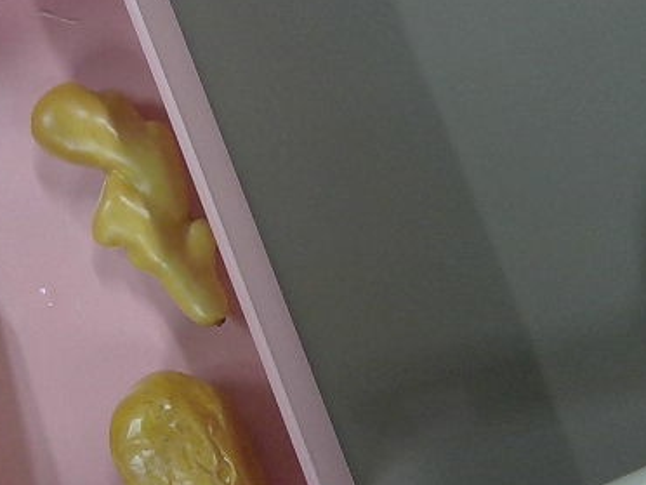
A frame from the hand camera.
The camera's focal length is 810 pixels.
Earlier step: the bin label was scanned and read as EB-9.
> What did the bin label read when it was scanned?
The bin label read EB-9.
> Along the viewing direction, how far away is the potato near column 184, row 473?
~34.6 cm
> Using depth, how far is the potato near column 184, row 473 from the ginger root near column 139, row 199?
~12.2 cm
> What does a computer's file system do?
It organizes how files are stored on a drive and found again later.
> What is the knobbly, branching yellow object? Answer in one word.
Ginger
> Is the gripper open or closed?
Can't tell from this photo
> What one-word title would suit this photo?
Vegetables
